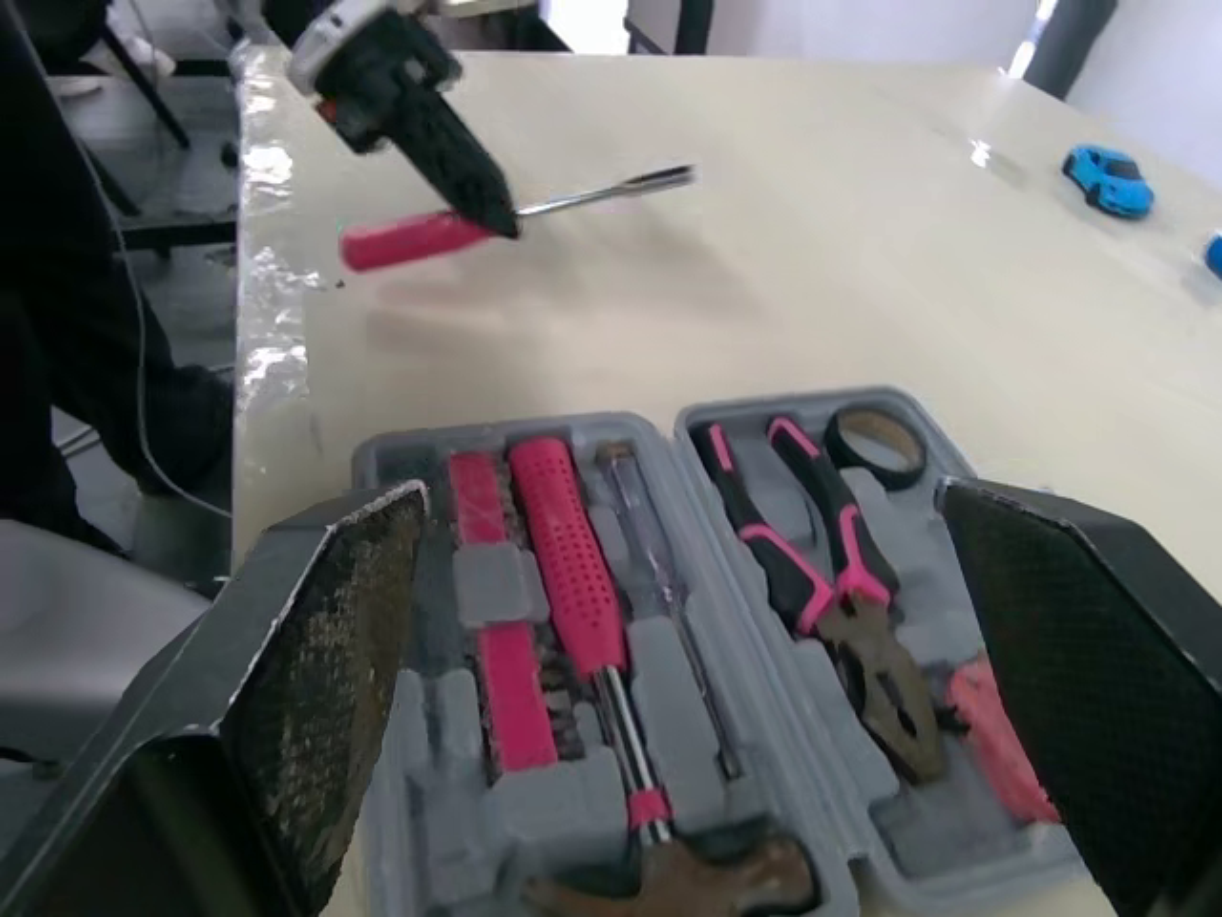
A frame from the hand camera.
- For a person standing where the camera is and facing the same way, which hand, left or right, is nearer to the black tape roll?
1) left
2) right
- 2)
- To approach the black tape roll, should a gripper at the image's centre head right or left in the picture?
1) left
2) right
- 2)
